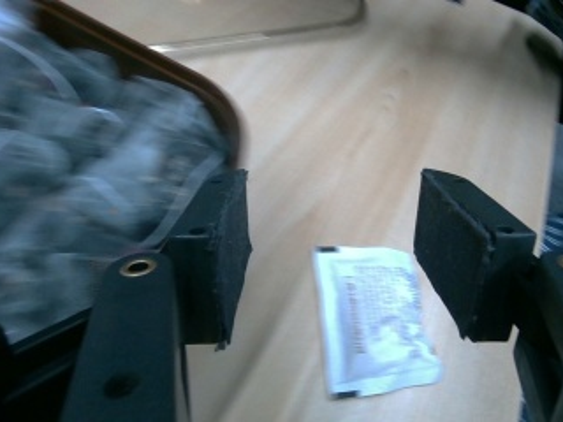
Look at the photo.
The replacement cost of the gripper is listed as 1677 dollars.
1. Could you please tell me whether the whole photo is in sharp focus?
No, much of the photo looks blurry, especially the background.
2. Give me the depth of the packet @ (x=375, y=324). (Unit: meters) Leave out the unit.
0.170
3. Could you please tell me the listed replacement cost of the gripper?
1677 dollars
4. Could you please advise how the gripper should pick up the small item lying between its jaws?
Gently, by its edges
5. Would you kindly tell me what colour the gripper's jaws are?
The gripper's jaws are black.
